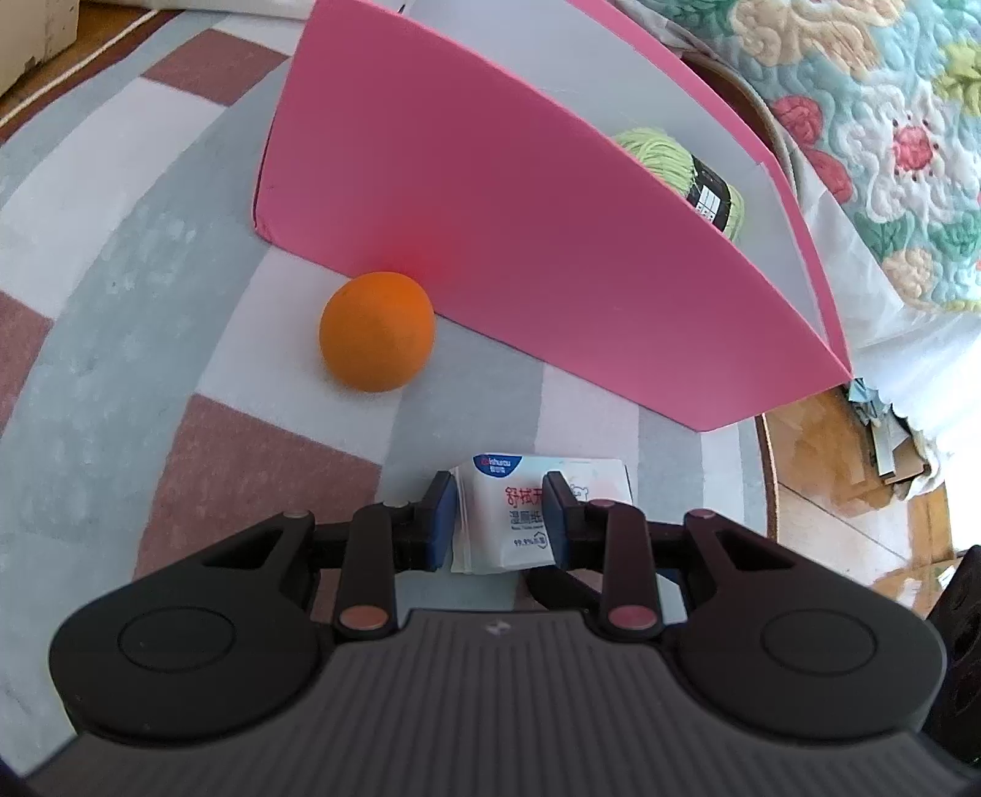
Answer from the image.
Input: What width must the gripper clear to close on the orange at column 377, row 331 (cm)?
Output: About 4.0 centimeters across.
Input: Depth estimate for the rug at column 123, row 244, please. In cm, please.
Output: The depth is 12.6 centimeters.
Input: I want to know how far the pink box at column 490, row 214 is from the rug at column 123, row 244. In cm, please.
Output: Best guess: 14.0 centimeters.
